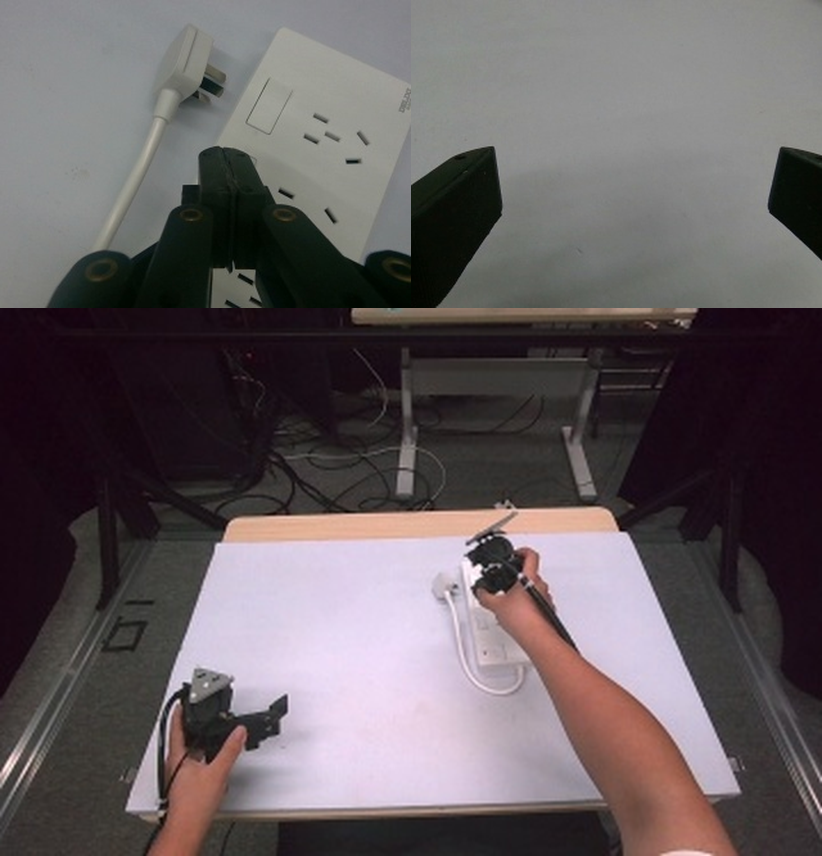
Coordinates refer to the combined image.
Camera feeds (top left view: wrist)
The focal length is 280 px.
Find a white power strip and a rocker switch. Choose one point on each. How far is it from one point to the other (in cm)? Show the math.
White power strip: pixel (316, 146), depth ≈ 14.0 cm
Rocker switch: pixel (269, 105), depth ≈ 14.5 cm
Offset in the image plane ≈ 3.1 cm
Depth offset = 14.5 - 14.0 = 0.5 cm
Straight-line distance = √(offset in the image plane² + depth offset²) = √(3.1² + 0.5²) = 3.1 cm
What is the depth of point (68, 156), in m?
0.166
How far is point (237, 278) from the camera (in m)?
0.125
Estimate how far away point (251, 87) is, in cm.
14.8
